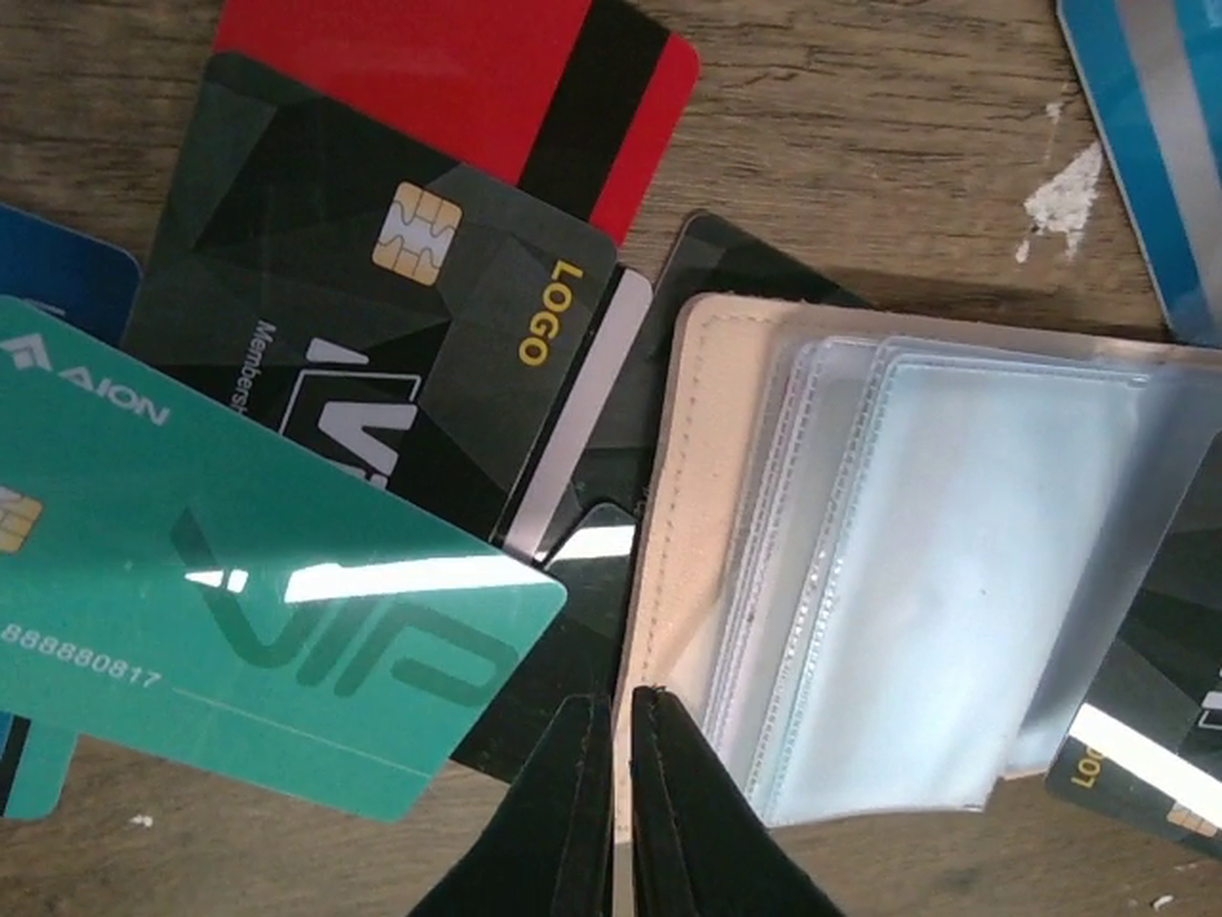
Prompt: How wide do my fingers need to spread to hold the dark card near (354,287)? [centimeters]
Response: 5.4 cm.

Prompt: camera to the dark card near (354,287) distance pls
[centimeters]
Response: 9.7 cm.

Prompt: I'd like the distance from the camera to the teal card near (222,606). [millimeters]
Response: 107 mm.

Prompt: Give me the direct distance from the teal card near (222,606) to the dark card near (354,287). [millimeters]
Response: 50 mm.

